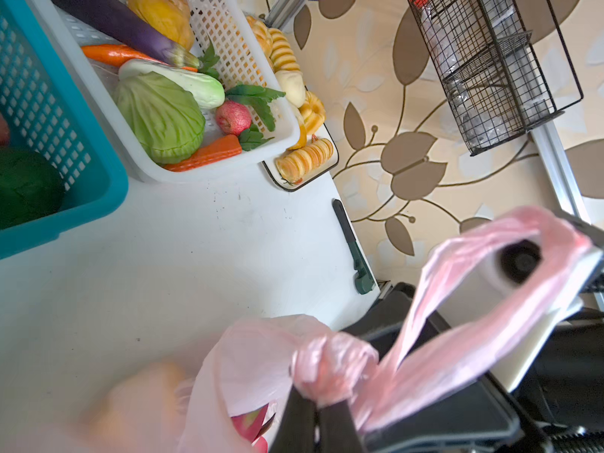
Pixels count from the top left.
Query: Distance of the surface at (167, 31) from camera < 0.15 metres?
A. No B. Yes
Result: A.
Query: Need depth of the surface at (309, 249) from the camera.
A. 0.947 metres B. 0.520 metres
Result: B.
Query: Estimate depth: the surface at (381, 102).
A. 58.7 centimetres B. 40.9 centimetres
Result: A.
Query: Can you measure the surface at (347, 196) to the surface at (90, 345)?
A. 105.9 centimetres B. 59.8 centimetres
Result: B.
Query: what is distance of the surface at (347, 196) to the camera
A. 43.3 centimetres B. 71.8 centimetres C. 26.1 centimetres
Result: B.
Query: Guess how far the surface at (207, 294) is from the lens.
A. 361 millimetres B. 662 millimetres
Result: A.
